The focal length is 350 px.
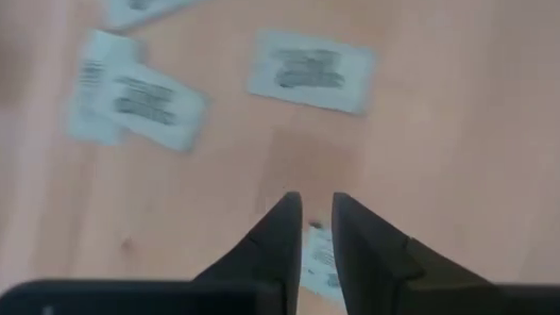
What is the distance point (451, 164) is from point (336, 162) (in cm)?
5.9

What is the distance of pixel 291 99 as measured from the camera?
0.599 ft

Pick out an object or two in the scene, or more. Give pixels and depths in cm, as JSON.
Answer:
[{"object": "sachet", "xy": [315, 262], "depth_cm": 18.9}]

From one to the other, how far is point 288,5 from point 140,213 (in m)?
0.14

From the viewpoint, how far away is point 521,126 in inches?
6.75

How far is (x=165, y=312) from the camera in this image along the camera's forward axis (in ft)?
0.11

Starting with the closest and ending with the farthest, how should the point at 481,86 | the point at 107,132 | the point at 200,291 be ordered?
the point at 200,291 < the point at 481,86 < the point at 107,132

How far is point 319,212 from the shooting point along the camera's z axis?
0.613 feet

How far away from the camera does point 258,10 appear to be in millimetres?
180

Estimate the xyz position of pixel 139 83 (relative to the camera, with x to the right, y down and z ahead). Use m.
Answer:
(-0.077, -0.041, 0.189)

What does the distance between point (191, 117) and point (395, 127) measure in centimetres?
10.9

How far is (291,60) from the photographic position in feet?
0.59

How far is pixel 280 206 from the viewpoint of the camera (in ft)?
0.29

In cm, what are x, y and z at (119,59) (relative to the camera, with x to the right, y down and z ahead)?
(-8.9, -5.4, 18.9)

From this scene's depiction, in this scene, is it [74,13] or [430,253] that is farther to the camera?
[74,13]

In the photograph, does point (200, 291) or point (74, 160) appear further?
point (74, 160)

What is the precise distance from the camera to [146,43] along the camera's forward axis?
0.19 metres

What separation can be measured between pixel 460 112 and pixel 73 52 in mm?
213
